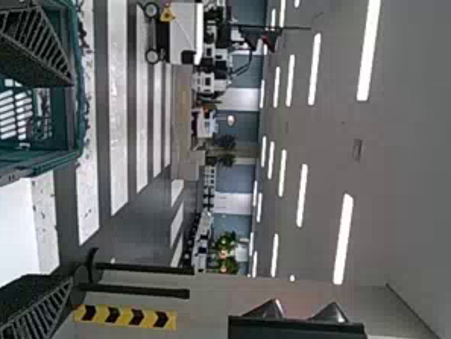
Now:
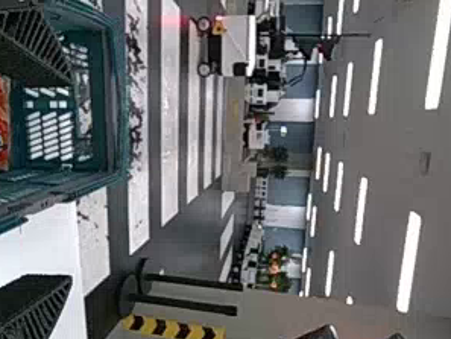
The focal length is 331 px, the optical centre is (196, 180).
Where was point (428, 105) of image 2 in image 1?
[360, 97]
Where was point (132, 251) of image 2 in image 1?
[82, 241]
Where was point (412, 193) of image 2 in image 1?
[346, 178]
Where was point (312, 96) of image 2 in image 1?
[257, 86]
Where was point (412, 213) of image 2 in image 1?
[346, 195]
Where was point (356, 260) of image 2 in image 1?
[297, 242]
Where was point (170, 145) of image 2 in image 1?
[119, 132]
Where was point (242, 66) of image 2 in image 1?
[190, 54]
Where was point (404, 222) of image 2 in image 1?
[339, 204]
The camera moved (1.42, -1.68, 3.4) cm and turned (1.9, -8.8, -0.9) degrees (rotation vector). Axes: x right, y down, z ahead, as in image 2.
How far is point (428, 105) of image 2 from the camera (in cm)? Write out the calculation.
Same point in image 1: (360, 97)
Lens distortion: small
Without the rotation = (360, 97) rotated by (-1.9, 8.8, 0.9) degrees = (429, 104)
Parallax in x = 429 - 428 = 1 px, too small to triangulate
Depth ≈ 354.3 cm
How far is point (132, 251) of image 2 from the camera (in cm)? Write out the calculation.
Same point in image 1: (82, 241)
Lens distortion: small
Without the rotation = (82, 241) rotated by (-1.9, 8.8, 0.9) degrees = (135, 248)
Parallax in x = 135 - 132 = 3 px, too small to triangulate
Depth ≈ 270.3 cm
